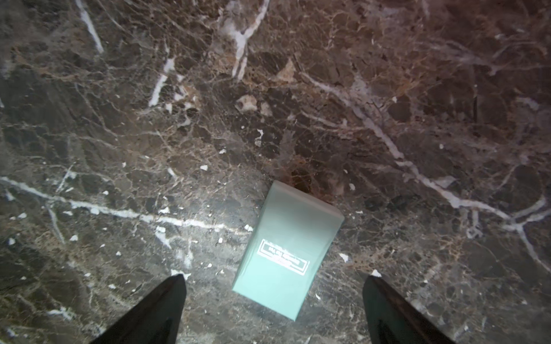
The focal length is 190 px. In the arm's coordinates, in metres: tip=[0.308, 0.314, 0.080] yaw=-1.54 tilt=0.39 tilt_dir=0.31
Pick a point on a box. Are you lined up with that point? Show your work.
Box: pixel (299, 222)
Where the gripper would land: (279, 251)
Offset right in the image ≈ 0.013 m
Offset up in the image ≈ 0.020 m
Image right, in the arm's axes = (cos(yaw), sin(yaw)) = (cos(-1.54), sin(-1.54)) = (0.031, -1.000)
Image up, in the arm's axes = (-sin(yaw), cos(yaw)) = (1.000, 0.031)
Move = offset right × image right + offset up × image up = 0.013 × (0.031, -1.000) + 0.020 × (1.000, 0.031) = (0.020, -0.012) m
Goal = tip + move = (0.308, 0.314) + (0.020, -0.012) = (0.328, 0.302) m
Distance to move = √(0.020² + (-0.012)²) = 0.023 m
Lined up (within 0.02 m)? 0.023 ≥ 0.02, so no
